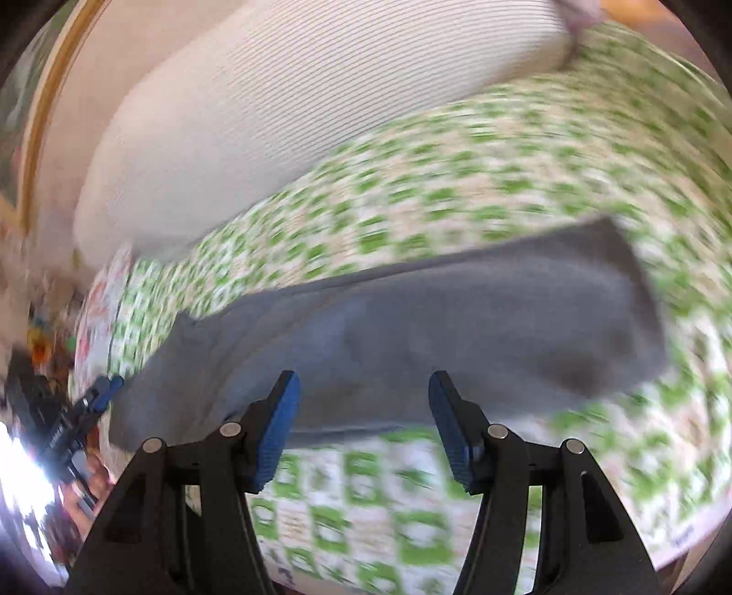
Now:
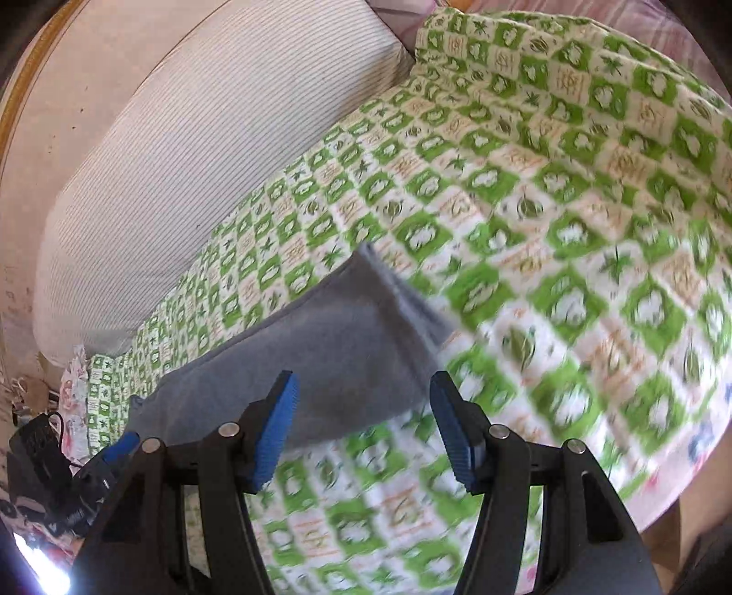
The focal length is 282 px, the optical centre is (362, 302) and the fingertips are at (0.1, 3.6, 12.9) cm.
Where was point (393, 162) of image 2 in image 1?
[585, 143]
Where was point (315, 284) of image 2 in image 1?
[530, 233]
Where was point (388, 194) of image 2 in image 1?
[589, 171]
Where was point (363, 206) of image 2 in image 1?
[564, 173]
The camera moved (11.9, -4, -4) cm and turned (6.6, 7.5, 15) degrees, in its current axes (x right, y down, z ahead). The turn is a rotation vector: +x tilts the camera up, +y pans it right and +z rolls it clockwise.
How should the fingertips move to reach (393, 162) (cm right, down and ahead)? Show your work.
In image 1: (585, 143)
Lens distortion: too large to triangulate
Estimated depth ≈ 26.0 cm
Right of the camera ≈ 3.1 cm
Down from the camera ≈ -14.2 cm
From the fingertips = (right, down, depth) - fingertips = (3.1, -14.2, 26.0) - (0.1, 3.6, 12.9) = (3.0, -17.8, 13.1) cm
Between the fingers? no
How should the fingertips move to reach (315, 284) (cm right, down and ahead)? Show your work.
In image 1: (530, 233)
Lens distortion: too large to triangulate
Estimated depth ≈ 23.8 cm
Right of the camera = (x - centre x) * depth / focal length = (315 - 362) * 23.8 / 282 = -4.0 cm
Down from the camera = (y - centre y) * depth / focal length = (284 - 302) * 23.8 / 282 = -1.5 cm
From the fingertips = (right, down, depth) - fingertips = (-4.0, -1.5, 23.8) - (0.1, 3.6, 12.9) = (-4.1, -5.1, 10.9) cm
Between the fingers? no
